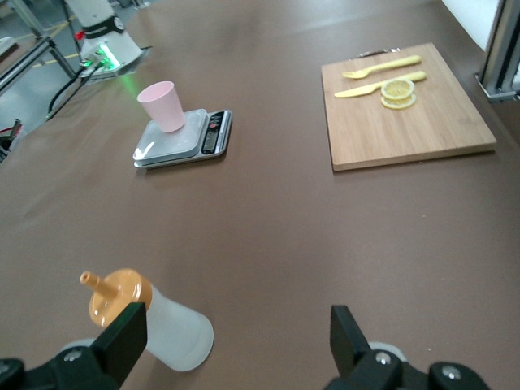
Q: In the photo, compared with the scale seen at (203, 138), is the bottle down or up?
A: down
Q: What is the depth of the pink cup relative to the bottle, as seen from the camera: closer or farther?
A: farther
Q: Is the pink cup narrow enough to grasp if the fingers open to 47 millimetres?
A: no
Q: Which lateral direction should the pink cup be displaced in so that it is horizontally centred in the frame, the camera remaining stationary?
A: right
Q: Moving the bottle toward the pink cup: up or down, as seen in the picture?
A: up
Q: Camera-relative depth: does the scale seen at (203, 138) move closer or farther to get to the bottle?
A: closer
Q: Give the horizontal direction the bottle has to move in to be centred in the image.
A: right
